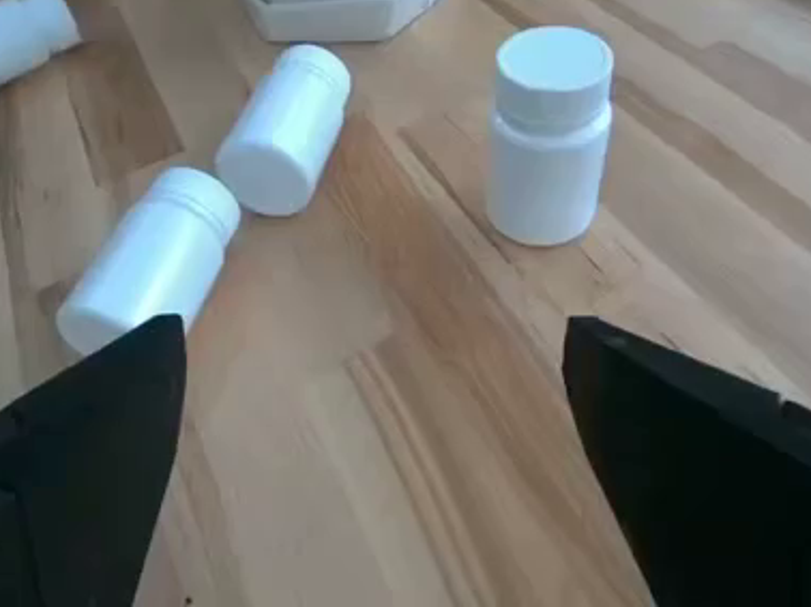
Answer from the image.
Edge to edge, the white cap seen at (552, 58) spans 0.033m.
Edge to edge, the bottle seen at (552, 106) spans 0.036m.
From the lens, the white cap seen at (552, 58) is about 0.219m away.
The camera sees the bottle seen at (552, 106) at a depth of 0.211m.
The physical length of the bottle seen at (552, 106) comes to roughly 0.077m.
The vector from the white cap seen at (552, 58) to the bottle seen at (552, 106) has a length of 0.018m.
